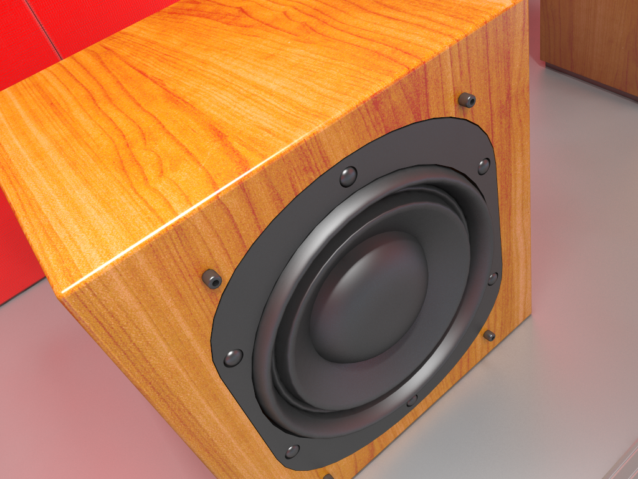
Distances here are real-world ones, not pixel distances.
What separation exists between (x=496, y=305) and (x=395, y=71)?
0.99 feet

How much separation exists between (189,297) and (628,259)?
534 millimetres

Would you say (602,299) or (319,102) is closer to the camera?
(319,102)

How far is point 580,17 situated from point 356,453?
732 mm

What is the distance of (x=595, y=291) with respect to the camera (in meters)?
0.62

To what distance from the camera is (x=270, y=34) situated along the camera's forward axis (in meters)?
0.45

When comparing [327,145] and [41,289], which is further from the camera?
[41,289]

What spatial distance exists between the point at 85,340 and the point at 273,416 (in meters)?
0.47

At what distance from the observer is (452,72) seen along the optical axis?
37 centimetres

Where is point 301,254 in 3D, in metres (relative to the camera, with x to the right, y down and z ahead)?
(-0.01, 0.01, 0.36)

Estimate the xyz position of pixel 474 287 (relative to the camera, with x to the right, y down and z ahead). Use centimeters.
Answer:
(14, 4, 51)

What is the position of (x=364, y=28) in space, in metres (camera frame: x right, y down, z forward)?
(0.03, -0.16, 0.41)

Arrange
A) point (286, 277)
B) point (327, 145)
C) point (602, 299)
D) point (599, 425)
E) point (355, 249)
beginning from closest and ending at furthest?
point (327, 145)
point (286, 277)
point (355, 249)
point (599, 425)
point (602, 299)

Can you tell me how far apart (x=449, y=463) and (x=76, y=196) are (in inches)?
16.0

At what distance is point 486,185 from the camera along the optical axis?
45 centimetres

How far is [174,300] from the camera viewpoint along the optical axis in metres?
0.32

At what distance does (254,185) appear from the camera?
32 cm

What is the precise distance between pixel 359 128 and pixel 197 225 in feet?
0.39

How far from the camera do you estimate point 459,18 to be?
38 cm

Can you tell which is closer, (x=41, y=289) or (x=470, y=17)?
(x=470, y=17)

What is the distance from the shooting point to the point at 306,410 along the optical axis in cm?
45

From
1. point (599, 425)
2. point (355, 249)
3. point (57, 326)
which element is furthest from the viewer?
point (57, 326)

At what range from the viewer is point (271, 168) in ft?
1.04
